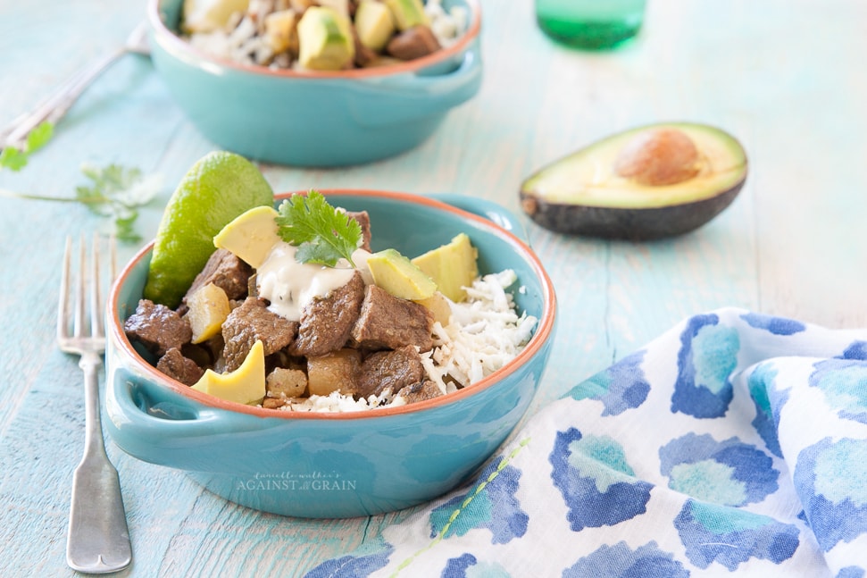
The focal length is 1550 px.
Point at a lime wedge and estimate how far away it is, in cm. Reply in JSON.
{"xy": [201, 221], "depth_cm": 55.3}
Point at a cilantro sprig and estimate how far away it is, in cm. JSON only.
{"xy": [318, 230], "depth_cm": 52.4}
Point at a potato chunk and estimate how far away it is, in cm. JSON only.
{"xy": [207, 312], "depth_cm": 52.6}
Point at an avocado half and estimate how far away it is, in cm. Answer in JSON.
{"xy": [638, 183], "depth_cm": 67.3}
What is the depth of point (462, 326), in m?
0.545
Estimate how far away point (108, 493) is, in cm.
50.8
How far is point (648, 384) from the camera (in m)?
0.547
